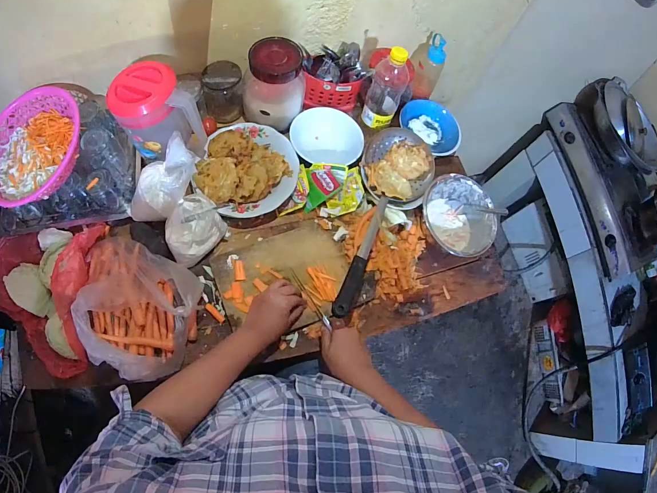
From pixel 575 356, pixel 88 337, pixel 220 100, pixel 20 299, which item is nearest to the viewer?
pixel 88 337

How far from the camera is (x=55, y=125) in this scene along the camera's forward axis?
54.0 centimetres

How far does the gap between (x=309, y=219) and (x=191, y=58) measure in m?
0.42

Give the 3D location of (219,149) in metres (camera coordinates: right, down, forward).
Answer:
(-0.214, -0.191, 0.658)

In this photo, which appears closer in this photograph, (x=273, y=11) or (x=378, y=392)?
(x=378, y=392)

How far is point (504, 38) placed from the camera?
771 millimetres

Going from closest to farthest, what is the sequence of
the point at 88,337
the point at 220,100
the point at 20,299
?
the point at 88,337 → the point at 20,299 → the point at 220,100

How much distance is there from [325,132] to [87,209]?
57.2 cm

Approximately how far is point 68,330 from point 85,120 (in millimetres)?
432

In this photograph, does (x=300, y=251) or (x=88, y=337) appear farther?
(x=300, y=251)

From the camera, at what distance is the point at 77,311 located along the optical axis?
45.2 centimetres

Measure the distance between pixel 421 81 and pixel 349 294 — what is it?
545 millimetres

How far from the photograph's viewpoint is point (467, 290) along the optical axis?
736 mm

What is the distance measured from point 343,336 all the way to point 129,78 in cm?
57.1

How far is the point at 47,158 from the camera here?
0.51m

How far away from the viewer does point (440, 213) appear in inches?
29.80

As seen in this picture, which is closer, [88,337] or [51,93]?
[88,337]

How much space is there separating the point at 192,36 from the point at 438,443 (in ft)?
2.50

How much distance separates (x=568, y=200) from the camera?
119.2cm

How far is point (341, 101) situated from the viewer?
0.76m

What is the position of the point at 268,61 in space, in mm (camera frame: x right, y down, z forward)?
(-104, -345, 591)

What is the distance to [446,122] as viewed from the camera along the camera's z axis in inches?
30.84

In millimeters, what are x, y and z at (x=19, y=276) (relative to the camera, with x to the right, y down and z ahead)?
(-614, 76, 509)
